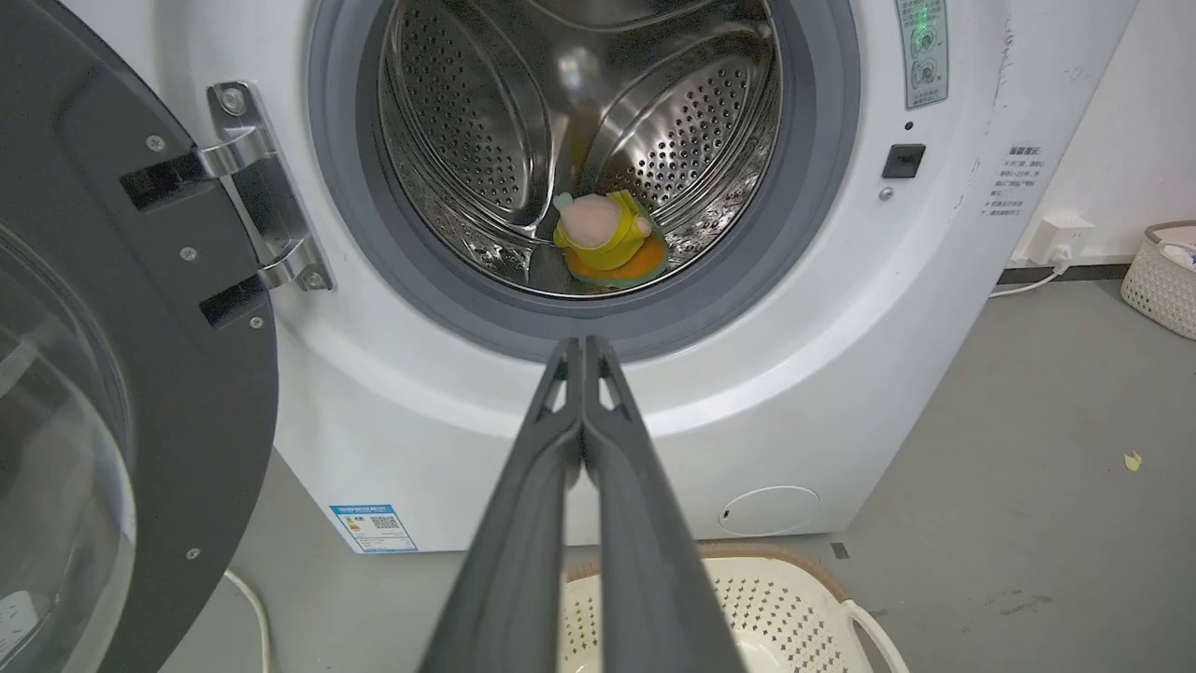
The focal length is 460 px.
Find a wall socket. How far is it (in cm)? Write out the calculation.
Pixel: (1065, 230)
Edge pixels: (1046, 264), (1072, 216)
Span in the image = √((1072 - 1046)² + (264 - 216)²) = 55 px
Real span ≈ 10.6 cm
Depth = focal length × real span / span in the image = 460 × 10.6 / 55 = 88.7 cm
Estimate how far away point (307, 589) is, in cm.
55.5
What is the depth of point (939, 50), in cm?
25.1
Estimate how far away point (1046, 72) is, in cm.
24.0
